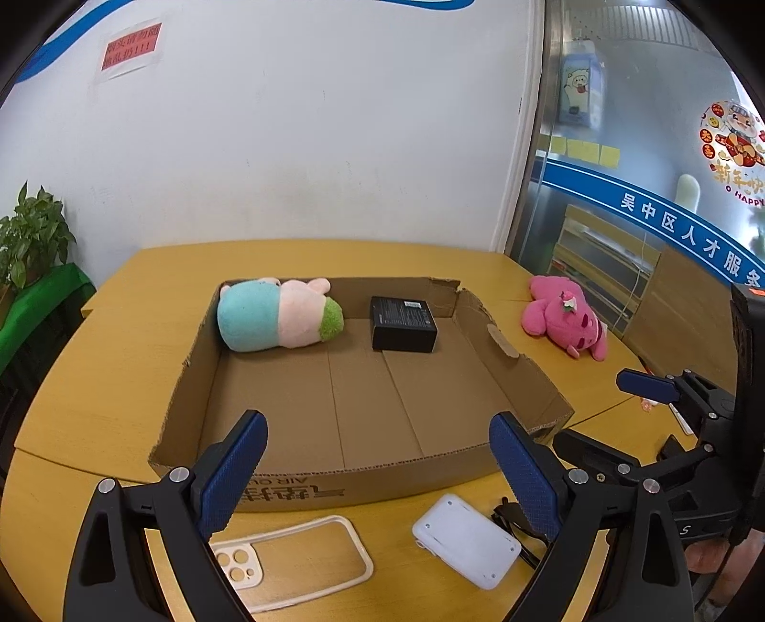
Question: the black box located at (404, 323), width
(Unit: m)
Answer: Probably around 0.104 m.

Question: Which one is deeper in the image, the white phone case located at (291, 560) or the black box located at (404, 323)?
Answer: the black box

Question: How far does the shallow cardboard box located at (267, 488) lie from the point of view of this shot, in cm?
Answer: 20.3 cm, roughly.

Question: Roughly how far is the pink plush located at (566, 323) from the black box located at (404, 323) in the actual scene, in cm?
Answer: I'd say 36.4 cm.

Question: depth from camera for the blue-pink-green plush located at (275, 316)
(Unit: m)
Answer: Around 0.386 m.

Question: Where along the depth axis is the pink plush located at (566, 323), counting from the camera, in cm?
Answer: Around 52.9 cm.

